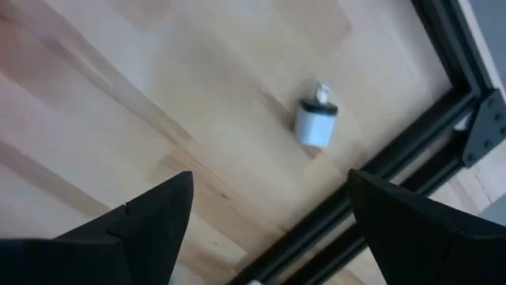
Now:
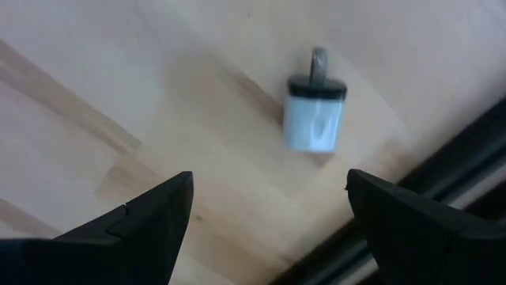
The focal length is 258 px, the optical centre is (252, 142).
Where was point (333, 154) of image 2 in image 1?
[321, 150]
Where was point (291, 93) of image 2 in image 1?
[305, 109]
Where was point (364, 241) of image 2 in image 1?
[338, 210]
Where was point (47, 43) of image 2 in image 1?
[137, 62]
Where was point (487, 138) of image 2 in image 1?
[408, 142]
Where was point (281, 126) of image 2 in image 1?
[292, 128]
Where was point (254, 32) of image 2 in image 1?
[281, 68]
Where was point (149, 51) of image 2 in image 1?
[210, 74]
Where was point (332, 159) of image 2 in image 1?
[320, 153]
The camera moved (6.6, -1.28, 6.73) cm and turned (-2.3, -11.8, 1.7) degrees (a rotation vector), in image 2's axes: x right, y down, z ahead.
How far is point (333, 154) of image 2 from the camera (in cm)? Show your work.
In image 1: (321, 150)
Lens distortion: small
With the camera's turn undone = (321, 150) rotated by (2.3, 11.8, -1.7) degrees = (382, 137)
Disparity in x = 382 - 333 = 49 px
Pixels from centre = 382 - 252 = 130 px
Depth = (focal length · move right - pixels from centre · move ahead) / disparity = (258 · 6.6 - 130 · 6.73) / 49 = (1702.8 - 874.9) / 49 = 827.9 / 49 = 16.9 cm
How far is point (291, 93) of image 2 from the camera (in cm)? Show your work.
In image 1: (305, 109)
Lens distortion: small
With the camera's turn undone = (305, 109) rotated by (2.3, 11.8, -1.7) degrees = (363, 93)
Disparity in x = 363 - 291 = 72 px
Pixels from centre = 363 - 252 = 111 px
Depth = (focal length · move right - pixels from centre · move ahead) / disparity = (258 · 6.6 - 111 · 6.73) / 72 = (1702.8 - 747.03) / 72 = 955.77 / 72 = 13.3 cm
